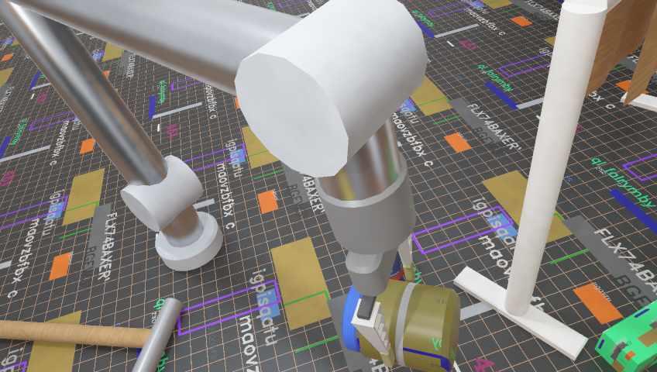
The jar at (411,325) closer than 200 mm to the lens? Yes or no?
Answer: no
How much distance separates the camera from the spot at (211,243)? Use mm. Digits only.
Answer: 686
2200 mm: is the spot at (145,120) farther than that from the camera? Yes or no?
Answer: no
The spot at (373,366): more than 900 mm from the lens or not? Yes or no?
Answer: no
